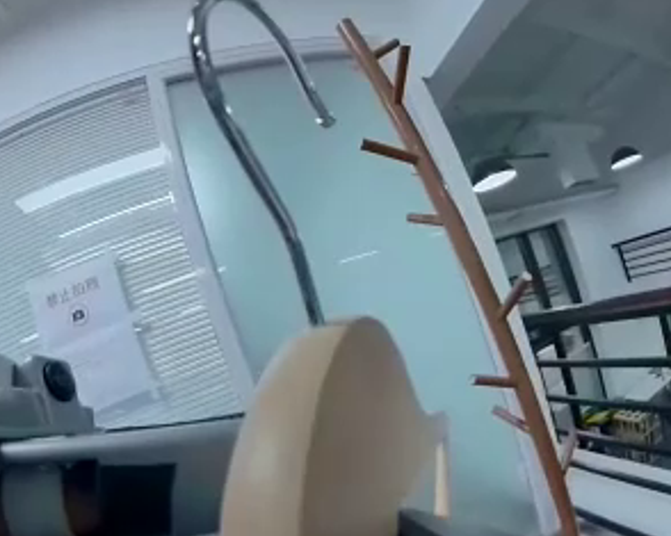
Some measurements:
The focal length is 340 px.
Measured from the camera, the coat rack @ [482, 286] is 21.2 in away.
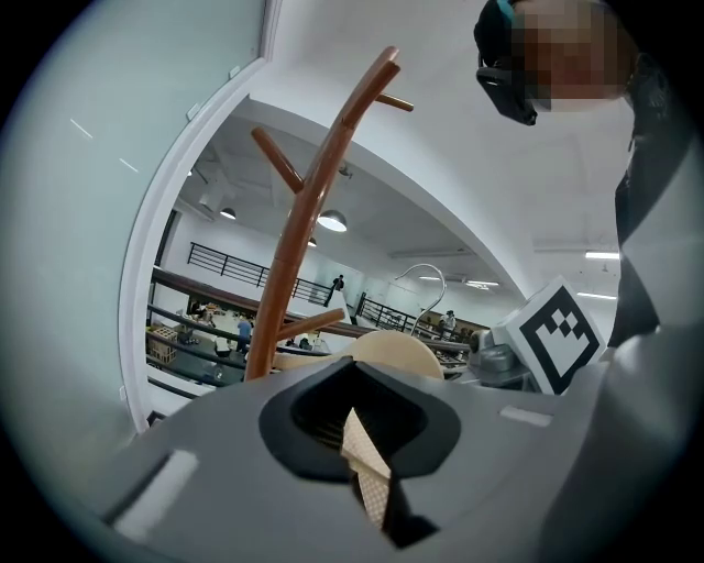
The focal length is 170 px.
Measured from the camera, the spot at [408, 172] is 45.4 in away.
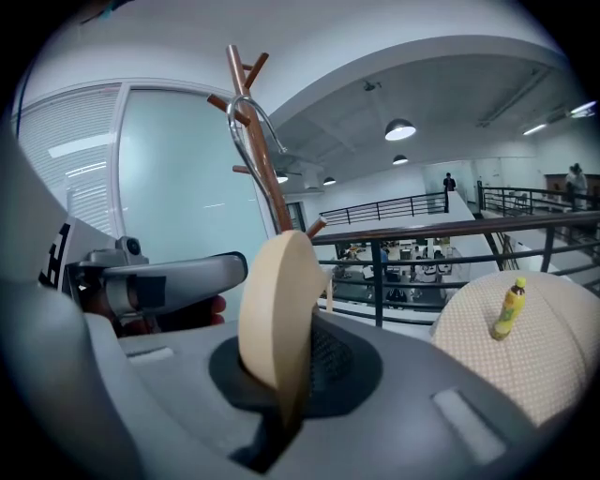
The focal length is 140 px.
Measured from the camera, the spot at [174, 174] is 25.4 in away.
